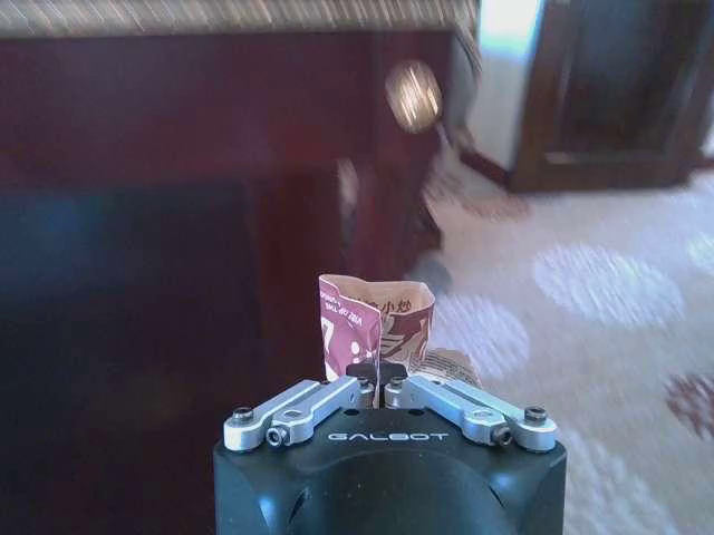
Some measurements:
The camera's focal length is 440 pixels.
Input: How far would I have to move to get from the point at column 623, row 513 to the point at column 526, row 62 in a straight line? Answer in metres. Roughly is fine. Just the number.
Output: 1.63
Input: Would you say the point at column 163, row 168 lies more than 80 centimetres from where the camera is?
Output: no
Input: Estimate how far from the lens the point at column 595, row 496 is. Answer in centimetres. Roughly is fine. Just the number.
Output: 79
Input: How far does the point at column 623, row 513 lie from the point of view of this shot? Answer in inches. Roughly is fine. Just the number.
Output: 30
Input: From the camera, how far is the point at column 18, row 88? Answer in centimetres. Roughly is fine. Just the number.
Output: 28
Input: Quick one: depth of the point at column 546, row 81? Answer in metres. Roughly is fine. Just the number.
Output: 1.73
